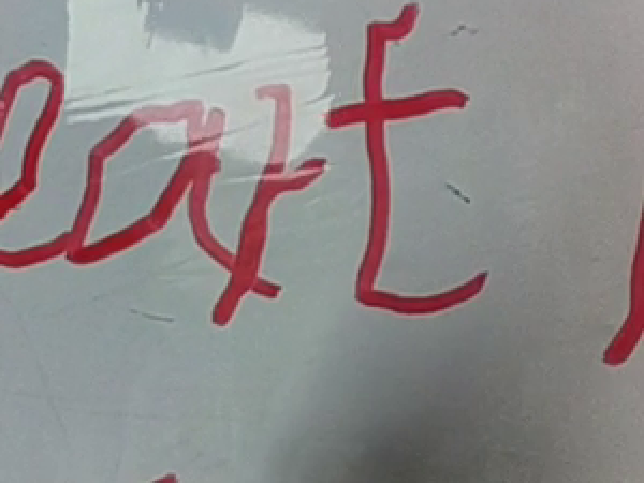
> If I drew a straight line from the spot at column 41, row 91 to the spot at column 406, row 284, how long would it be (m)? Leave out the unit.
0.068
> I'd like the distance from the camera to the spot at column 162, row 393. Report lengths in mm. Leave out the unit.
126
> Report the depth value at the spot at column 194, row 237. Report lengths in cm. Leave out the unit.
11.9
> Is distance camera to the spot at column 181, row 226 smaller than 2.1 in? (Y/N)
N
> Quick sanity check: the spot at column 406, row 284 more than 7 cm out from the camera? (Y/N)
Y
